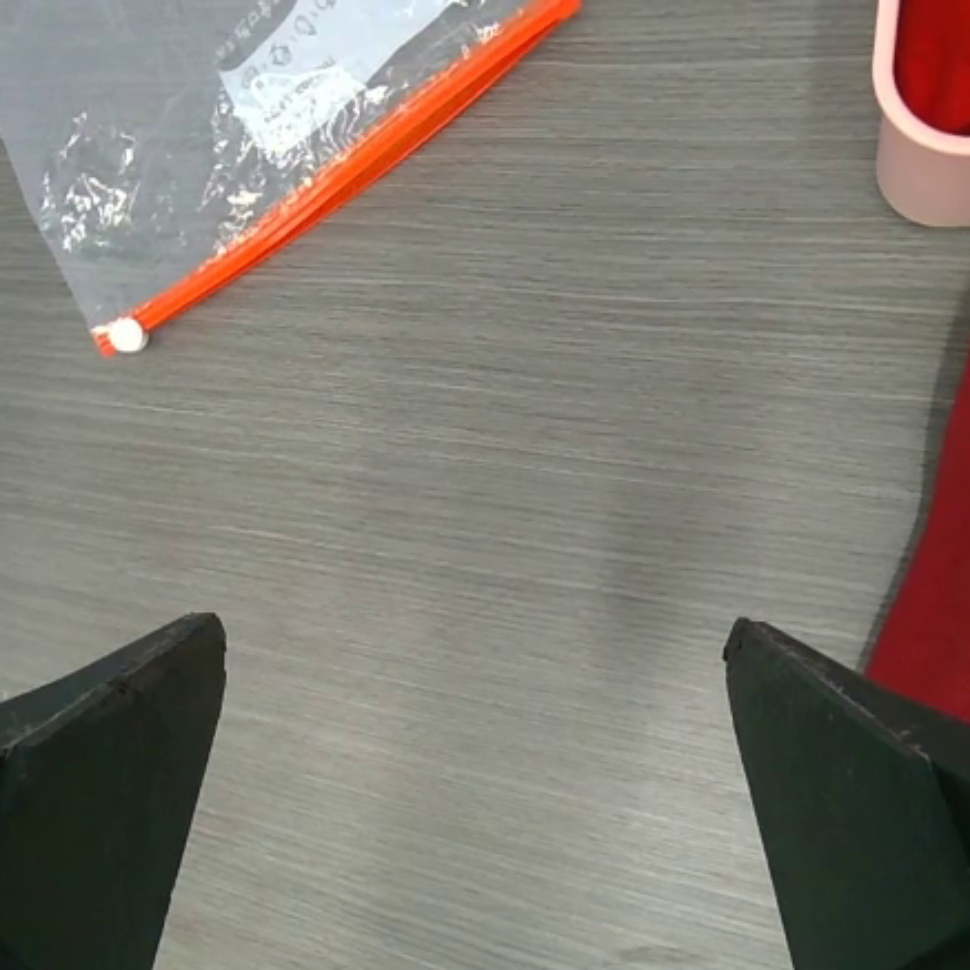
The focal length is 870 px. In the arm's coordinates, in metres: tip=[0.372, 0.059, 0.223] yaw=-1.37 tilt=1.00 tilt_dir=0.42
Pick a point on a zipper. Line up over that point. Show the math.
Zipper: at (340, 178)
Where the gripper would land: (647, 623)
Error right in the image ≈ -0.128 m
Error up in the image ≈ 0.193 m
Image right, in the arm's axes = (cos(yaw), sin(yaw)) = (cos(-1.37), sin(-1.37)) = (0.199, -0.980)
Image up, in the arm's axes = (-sin(yaw), cos(yaw)) = (0.980, 0.199)
Move = error right * image right + error up * image up = -0.128 * (0.199, -0.980) + 0.193 * (0.980, 0.199) = (0.164, 0.164) m
New position = tip + move = (0.372, 0.059) + (0.164, 0.164) = (0.536, 0.223) m
Distance to move = sqrt(0.164^2 + 0.164^2) = 0.232 m
Lined up before the move (within 0.02 m)? 0.232 >= 0.02, so no
